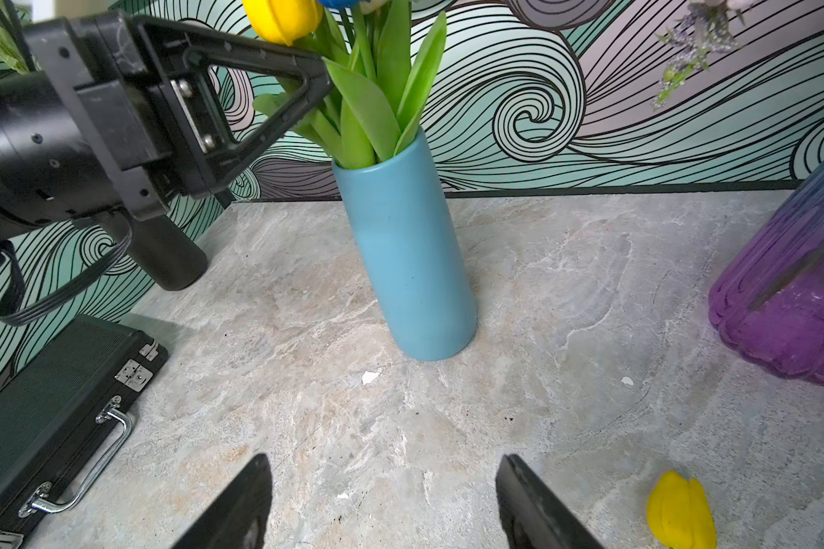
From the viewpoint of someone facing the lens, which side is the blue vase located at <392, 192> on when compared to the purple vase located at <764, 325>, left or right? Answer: right
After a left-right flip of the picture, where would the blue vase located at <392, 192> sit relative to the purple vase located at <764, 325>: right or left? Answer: right
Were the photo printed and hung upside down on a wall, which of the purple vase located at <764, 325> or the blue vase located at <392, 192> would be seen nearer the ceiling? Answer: the purple vase
